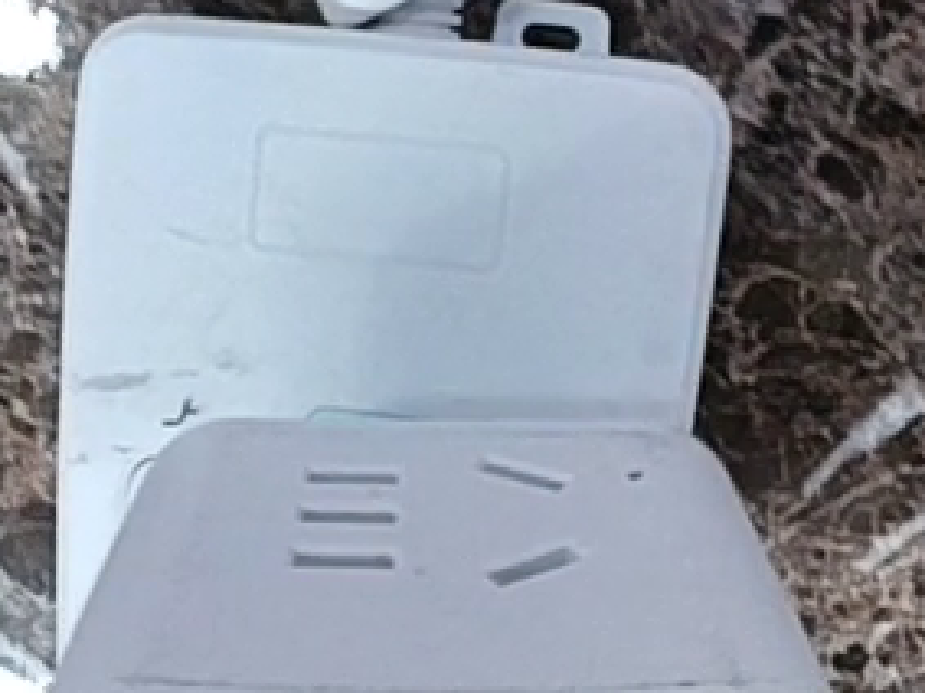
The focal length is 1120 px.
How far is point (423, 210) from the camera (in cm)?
12.4
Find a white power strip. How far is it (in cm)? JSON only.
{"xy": [374, 227], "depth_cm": 12.4}
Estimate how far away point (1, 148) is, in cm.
16.3
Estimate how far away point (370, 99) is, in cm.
12.3
